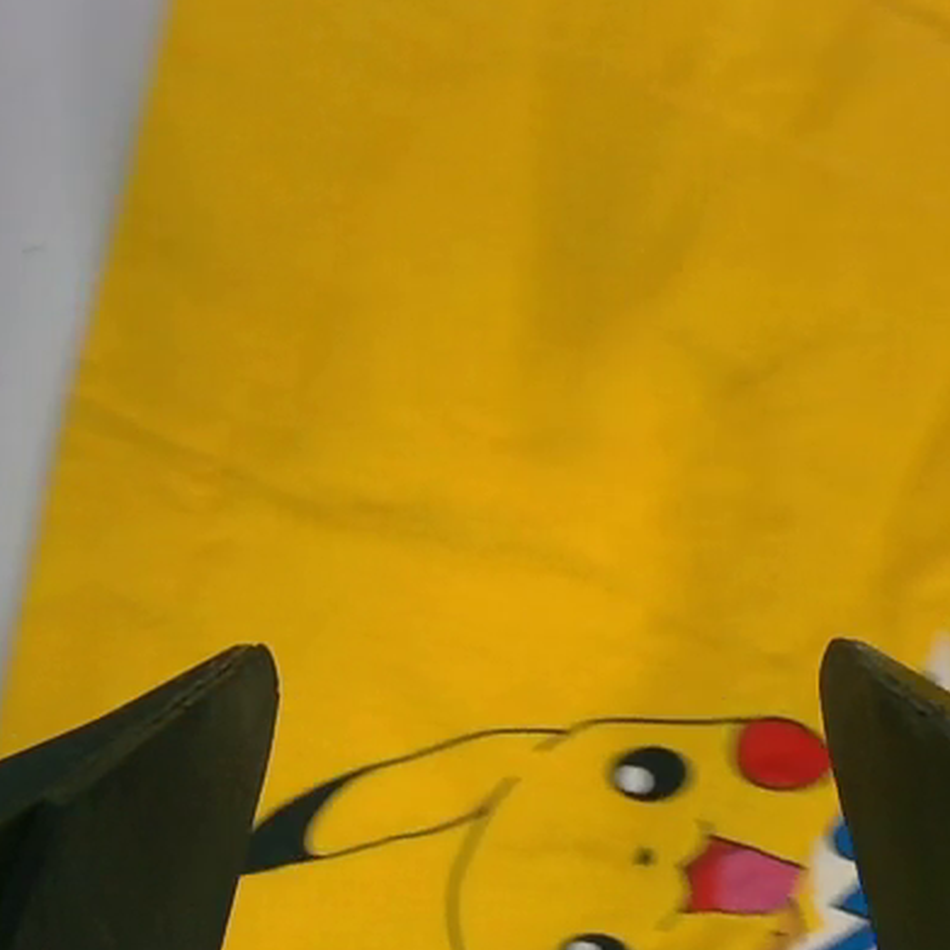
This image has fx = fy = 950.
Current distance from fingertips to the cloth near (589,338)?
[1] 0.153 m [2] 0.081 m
1
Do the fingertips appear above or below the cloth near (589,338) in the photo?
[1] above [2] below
2
